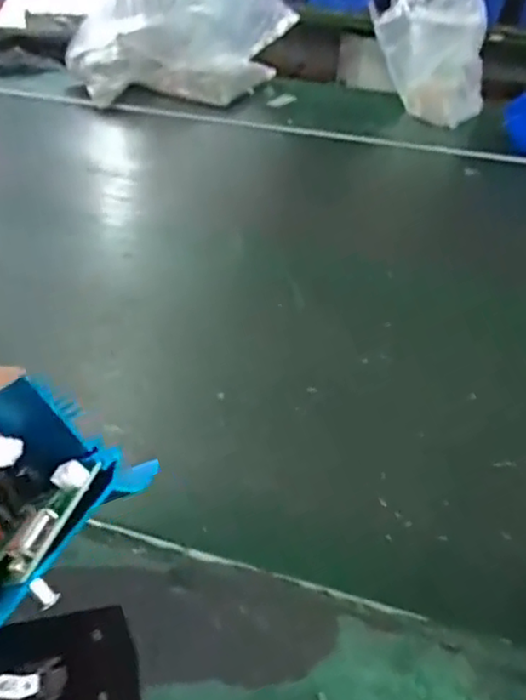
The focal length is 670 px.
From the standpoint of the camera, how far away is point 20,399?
214 mm

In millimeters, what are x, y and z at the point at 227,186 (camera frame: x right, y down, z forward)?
(-56, -259, 1052)

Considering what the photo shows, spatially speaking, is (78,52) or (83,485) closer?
(83,485)

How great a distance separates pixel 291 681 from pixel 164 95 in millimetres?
1033

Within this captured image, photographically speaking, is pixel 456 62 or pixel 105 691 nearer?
pixel 105 691

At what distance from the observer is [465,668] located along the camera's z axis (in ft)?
1.211

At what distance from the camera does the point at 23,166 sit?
0.999m

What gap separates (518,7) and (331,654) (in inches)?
96.85

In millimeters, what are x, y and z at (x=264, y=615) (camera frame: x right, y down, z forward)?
(1, 156, 395)

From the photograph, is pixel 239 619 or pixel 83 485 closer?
pixel 83 485

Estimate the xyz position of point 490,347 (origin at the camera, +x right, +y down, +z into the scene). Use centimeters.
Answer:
(33.2, -0.4, 98.6)

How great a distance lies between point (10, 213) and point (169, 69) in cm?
41.6

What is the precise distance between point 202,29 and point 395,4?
1.102 ft

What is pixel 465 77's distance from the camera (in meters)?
1.059

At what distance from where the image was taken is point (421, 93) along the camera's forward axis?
1.043 meters

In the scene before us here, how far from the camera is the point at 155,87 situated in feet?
3.802

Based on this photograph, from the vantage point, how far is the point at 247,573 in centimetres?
41.5

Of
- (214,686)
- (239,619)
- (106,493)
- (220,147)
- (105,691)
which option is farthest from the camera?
(220,147)

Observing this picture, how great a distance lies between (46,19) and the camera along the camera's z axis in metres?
1.355

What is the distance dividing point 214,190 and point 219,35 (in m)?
0.309

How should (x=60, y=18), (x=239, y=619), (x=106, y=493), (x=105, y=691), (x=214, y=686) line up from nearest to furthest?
(x=105, y=691), (x=106, y=493), (x=214, y=686), (x=239, y=619), (x=60, y=18)

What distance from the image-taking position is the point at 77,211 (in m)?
0.924

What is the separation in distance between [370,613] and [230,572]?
8.7cm
